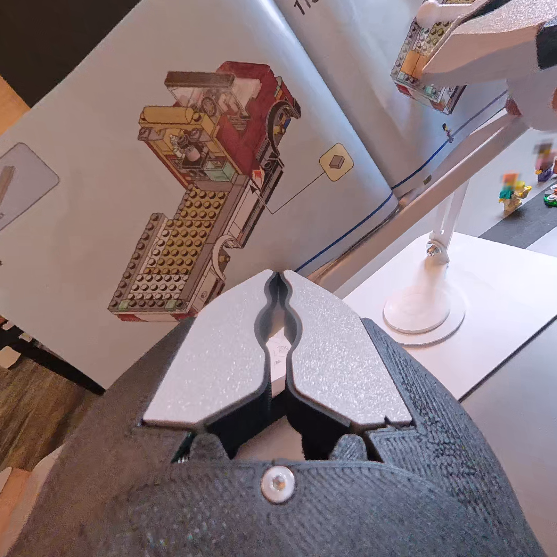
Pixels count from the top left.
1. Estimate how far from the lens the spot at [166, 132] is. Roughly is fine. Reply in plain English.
That's 12 cm.
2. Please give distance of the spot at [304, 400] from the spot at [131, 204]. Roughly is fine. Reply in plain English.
Roughly 11 cm.
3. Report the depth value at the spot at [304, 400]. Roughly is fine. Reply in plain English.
It's roughly 7 cm from the lens.
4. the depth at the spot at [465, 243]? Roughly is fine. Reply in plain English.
32 cm.
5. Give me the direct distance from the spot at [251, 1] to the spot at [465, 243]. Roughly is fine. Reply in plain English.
Looks like 31 cm.
